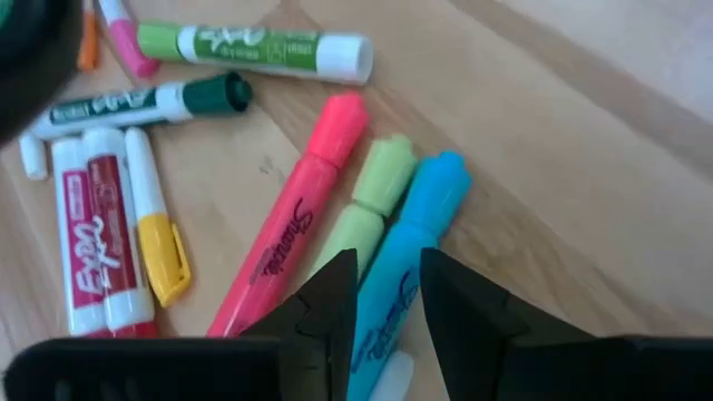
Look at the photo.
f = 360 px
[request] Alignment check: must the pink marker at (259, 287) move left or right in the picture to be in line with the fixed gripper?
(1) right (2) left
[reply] (1)
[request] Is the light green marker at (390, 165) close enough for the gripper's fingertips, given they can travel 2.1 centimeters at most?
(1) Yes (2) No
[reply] (2)
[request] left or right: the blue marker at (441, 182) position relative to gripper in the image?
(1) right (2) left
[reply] (1)
